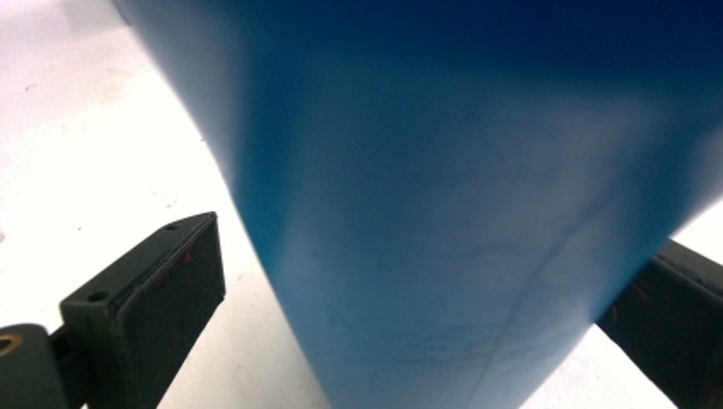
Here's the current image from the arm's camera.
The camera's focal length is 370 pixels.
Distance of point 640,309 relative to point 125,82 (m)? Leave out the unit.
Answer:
0.326
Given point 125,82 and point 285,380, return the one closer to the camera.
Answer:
point 285,380
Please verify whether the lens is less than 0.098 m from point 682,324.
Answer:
yes
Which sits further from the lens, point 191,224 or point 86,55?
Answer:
point 86,55
